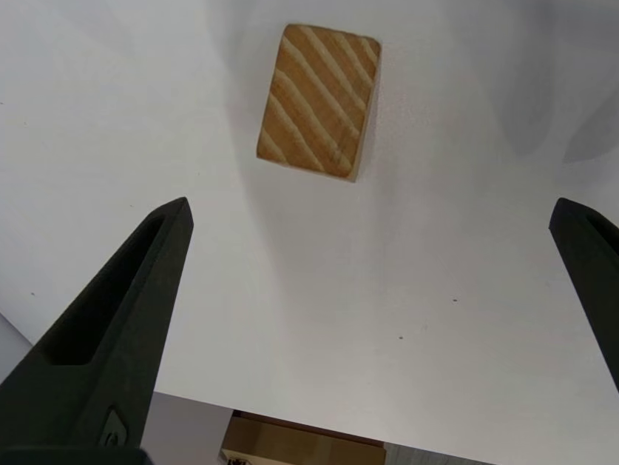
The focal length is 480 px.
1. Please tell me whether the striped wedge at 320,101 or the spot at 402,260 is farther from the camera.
the spot at 402,260
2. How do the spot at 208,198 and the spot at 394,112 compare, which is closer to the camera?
the spot at 394,112
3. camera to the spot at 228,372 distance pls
roughly 30.0 cm
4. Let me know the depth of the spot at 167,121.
roughly 16.0 cm
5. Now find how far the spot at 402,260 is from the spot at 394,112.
roughly 6.5 cm
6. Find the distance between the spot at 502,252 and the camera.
roughly 16.2 cm
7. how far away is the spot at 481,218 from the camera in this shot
roughly 15.3 cm
